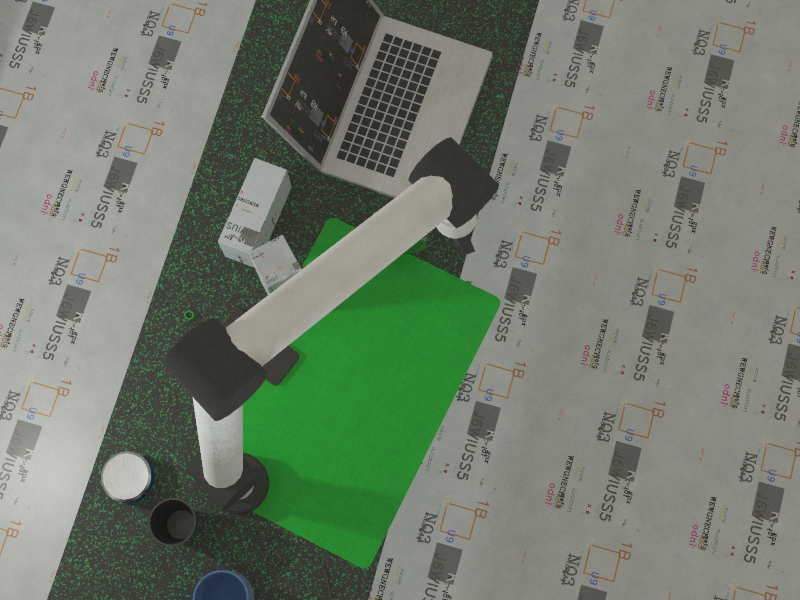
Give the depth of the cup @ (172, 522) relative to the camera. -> roughly 2.01 m
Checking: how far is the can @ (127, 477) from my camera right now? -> roughly 2.00 m
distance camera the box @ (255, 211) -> roughly 2.05 m
